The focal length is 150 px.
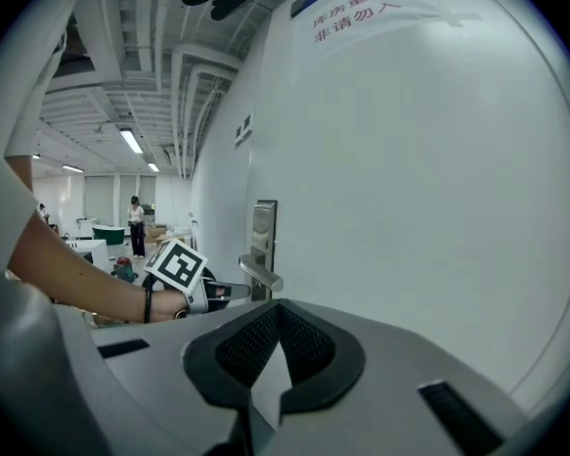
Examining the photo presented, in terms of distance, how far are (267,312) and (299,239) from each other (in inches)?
6.56

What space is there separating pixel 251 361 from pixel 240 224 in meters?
0.603

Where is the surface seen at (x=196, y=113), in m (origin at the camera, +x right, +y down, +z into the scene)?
(-1.166, -1.531, 1.461)

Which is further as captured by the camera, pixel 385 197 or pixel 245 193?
pixel 245 193

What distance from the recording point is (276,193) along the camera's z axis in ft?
0.954

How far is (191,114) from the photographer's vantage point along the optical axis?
146.2 centimetres

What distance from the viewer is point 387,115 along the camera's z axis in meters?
0.130

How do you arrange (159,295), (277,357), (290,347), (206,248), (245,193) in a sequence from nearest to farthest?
(290,347) < (159,295) < (277,357) < (245,193) < (206,248)

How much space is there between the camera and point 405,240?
133 mm

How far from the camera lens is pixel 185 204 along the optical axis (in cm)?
426.0

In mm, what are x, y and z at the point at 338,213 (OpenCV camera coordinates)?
(72, -19, 192)

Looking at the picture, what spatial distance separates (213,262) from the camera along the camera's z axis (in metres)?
1.219

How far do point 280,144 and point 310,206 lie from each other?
0.501 feet

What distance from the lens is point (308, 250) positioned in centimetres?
23.4

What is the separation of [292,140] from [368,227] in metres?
0.200

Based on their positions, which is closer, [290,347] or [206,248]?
[290,347]

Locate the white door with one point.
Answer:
[433,195]

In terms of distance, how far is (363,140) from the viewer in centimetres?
15.8

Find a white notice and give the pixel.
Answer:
(350, 11)
